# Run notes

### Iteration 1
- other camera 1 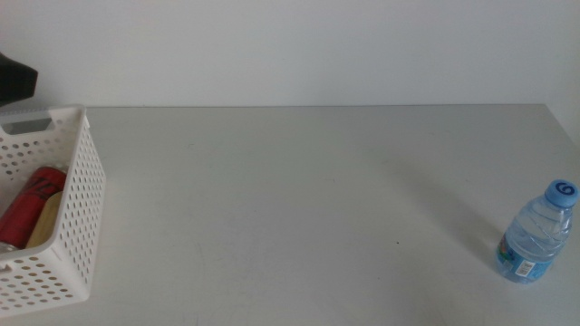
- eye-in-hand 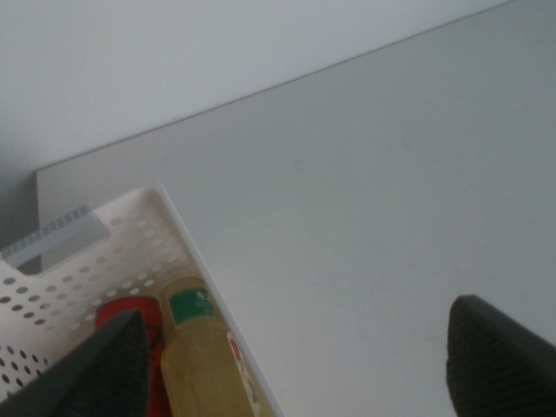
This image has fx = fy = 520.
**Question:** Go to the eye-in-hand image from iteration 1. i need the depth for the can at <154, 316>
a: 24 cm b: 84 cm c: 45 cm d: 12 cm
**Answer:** c

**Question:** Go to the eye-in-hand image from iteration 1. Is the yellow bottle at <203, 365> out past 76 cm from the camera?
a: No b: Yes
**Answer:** a


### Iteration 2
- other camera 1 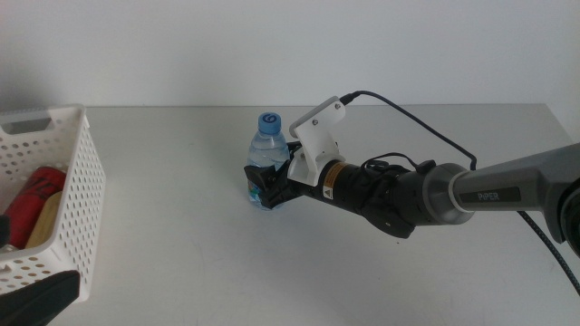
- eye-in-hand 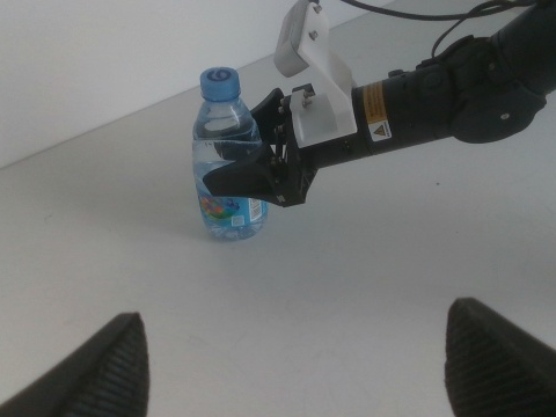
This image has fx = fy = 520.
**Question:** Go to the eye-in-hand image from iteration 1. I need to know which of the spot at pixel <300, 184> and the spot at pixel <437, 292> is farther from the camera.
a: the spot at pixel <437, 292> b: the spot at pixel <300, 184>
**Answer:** b

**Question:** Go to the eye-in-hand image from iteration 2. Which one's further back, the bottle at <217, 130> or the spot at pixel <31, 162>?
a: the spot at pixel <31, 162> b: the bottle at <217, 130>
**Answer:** a


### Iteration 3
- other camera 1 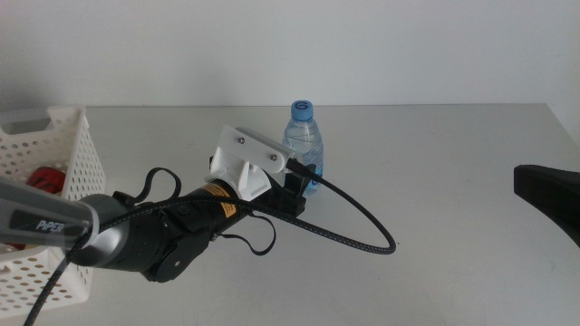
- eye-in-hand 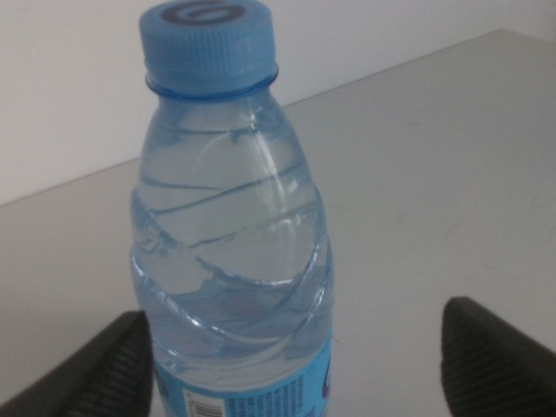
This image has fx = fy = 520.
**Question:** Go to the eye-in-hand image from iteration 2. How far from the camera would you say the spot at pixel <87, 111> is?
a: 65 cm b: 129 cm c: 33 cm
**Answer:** a

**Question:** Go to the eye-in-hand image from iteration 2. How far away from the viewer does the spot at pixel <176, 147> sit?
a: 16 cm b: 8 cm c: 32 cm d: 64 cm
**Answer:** d

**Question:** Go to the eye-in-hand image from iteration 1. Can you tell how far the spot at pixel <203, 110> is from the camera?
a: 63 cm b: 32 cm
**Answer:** a

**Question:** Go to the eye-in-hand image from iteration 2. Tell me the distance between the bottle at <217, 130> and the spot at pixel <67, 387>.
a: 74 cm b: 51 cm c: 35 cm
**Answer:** c

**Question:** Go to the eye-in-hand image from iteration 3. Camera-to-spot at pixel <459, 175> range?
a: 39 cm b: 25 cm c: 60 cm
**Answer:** a

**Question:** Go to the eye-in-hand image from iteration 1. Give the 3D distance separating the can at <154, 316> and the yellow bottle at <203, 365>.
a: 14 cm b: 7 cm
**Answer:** b

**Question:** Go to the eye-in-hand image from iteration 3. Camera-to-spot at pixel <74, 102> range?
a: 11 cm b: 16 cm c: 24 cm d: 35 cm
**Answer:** d

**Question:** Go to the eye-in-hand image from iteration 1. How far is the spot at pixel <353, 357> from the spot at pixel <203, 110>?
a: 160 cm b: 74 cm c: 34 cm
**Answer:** c

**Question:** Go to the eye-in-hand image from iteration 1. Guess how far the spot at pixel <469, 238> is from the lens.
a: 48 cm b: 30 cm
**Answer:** a

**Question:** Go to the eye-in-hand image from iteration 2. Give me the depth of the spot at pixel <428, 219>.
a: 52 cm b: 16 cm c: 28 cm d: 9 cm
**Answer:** a

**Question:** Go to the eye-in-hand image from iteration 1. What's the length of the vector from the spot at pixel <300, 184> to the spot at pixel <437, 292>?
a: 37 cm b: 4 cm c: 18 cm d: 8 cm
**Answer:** c

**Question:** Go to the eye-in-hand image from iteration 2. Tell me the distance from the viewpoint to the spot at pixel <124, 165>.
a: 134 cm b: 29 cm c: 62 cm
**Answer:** c

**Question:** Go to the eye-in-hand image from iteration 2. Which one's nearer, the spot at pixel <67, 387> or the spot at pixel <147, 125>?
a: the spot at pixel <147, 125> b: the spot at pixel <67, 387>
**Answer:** b

